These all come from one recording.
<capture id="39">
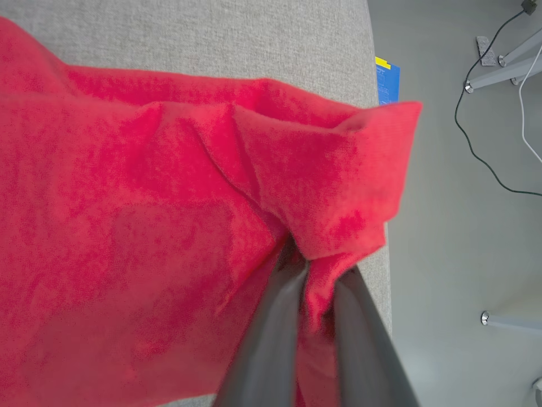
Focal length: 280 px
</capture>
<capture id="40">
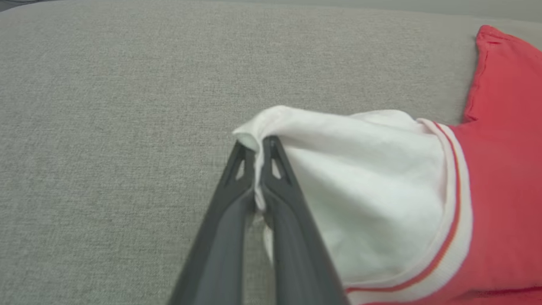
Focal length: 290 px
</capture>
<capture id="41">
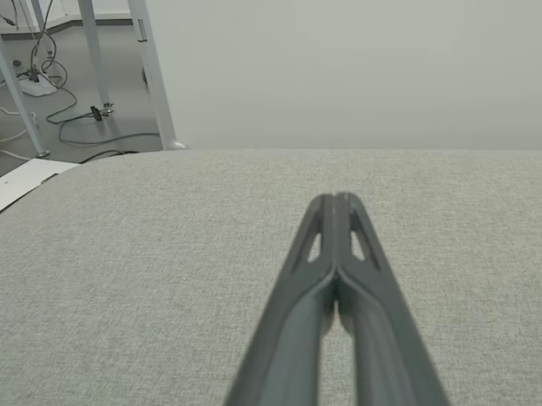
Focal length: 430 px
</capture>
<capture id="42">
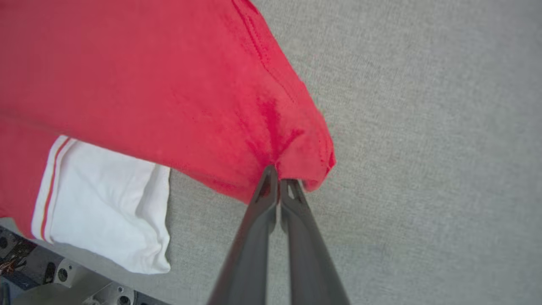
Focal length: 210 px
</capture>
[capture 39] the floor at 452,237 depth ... 82 cm
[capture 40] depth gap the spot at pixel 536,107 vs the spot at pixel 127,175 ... 9 cm
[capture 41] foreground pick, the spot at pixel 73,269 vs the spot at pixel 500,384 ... the spot at pixel 500,384
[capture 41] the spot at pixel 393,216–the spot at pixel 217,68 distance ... 46 cm
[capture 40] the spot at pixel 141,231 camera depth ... 16 cm
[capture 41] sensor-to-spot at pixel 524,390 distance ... 21 cm
